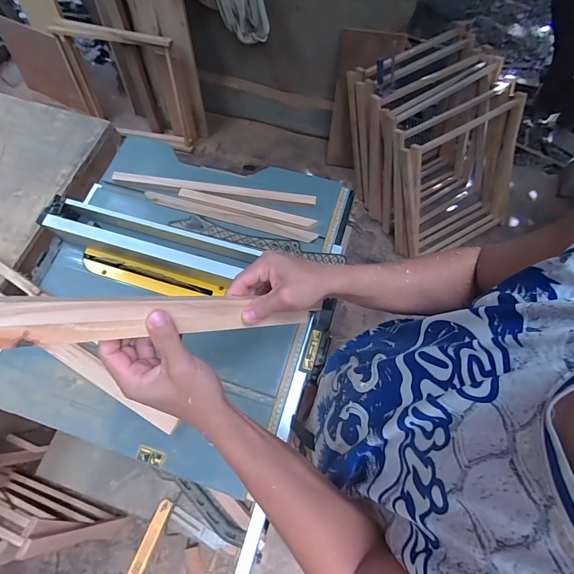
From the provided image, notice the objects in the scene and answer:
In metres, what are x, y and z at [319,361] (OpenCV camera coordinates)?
(0.064, 0.148, 0.665)

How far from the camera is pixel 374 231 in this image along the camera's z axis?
1.831 m

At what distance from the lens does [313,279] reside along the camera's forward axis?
387 millimetres

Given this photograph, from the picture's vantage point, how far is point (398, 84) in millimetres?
1432

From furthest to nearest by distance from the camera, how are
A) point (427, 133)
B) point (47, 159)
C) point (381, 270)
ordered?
1. point (427, 133)
2. point (47, 159)
3. point (381, 270)

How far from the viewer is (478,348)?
278mm

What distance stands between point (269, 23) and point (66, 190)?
1238 mm

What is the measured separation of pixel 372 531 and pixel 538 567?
202 millimetres

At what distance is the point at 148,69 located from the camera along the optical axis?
5.903ft

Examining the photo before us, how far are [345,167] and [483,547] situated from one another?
197.1 cm

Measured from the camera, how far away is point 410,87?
4.666ft

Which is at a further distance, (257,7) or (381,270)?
(257,7)

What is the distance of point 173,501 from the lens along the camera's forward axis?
2.835ft

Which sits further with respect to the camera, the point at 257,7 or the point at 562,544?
the point at 257,7

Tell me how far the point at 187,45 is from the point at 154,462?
1.885m

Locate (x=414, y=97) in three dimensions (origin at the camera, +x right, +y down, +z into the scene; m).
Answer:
(0.535, -0.795, 1.410)

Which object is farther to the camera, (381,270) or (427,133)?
(427,133)

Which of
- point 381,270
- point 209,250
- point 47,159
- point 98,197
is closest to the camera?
point 381,270

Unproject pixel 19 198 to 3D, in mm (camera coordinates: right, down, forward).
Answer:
(-671, -222, 845)

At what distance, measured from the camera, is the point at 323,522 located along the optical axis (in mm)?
326

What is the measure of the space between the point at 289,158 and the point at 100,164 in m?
1.317

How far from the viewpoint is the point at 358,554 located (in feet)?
1.062

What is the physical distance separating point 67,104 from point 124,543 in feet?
8.395
